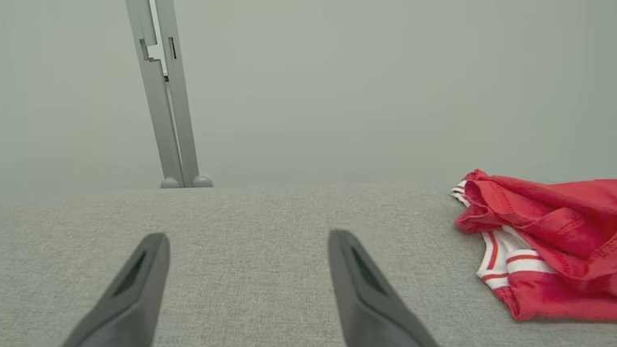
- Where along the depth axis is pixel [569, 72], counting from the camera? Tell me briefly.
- The z-distance from the camera to pixel [569, 72] is 741 mm.
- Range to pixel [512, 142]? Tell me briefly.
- The range from the camera to pixel [512, 142] is 787 mm.
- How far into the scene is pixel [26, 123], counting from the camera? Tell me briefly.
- Pixel [26, 123] appears at a camera distance of 698 mm.
